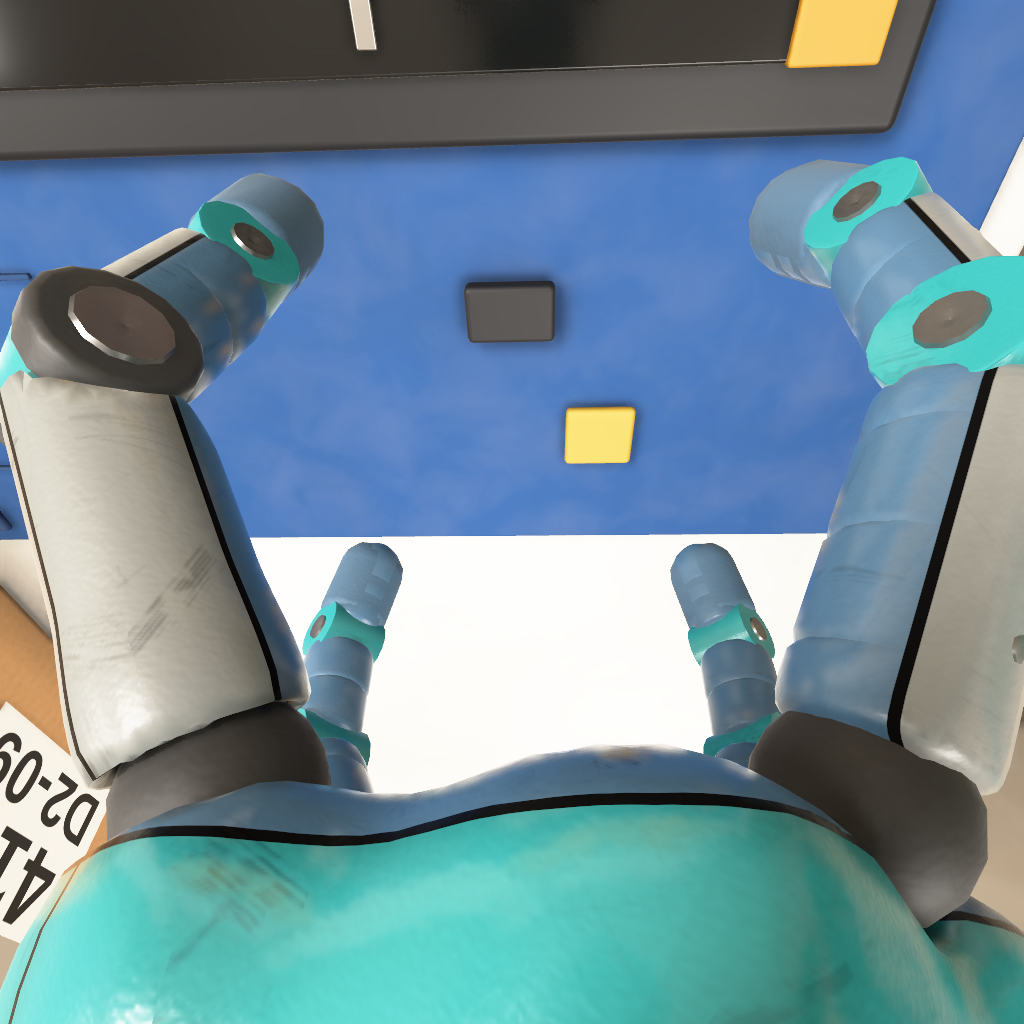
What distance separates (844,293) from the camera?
0.237ft

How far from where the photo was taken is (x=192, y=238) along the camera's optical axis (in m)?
0.07

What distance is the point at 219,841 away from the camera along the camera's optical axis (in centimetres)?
3.7

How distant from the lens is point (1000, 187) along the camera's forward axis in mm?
279

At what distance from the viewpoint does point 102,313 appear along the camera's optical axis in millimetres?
56

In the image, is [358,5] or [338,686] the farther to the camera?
[358,5]

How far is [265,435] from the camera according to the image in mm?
378

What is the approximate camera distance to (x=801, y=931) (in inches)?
1.11

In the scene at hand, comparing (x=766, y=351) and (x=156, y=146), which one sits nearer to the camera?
(x=156, y=146)

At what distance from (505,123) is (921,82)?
0.17m

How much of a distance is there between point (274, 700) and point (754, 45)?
28.4 cm

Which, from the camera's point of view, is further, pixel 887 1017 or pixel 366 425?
pixel 366 425

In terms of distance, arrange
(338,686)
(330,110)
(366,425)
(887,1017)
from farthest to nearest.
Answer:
(366,425) → (330,110) → (338,686) → (887,1017)

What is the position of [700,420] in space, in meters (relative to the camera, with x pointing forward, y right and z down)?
(0.363, 0.111, -0.054)

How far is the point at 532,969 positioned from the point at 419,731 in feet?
2.18

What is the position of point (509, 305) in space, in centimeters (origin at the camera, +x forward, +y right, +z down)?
(30.6, -0.1, -10.2)

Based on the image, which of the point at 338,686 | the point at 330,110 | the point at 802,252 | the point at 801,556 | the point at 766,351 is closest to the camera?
the point at 802,252

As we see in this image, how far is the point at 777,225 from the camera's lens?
0.09 meters

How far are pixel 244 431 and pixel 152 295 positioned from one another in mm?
340

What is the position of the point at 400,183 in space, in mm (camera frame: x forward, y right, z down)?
(278, -50, -148)

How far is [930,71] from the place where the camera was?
9.67 inches

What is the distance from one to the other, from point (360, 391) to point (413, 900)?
0.34 m

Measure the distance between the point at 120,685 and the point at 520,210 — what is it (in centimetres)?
28.6
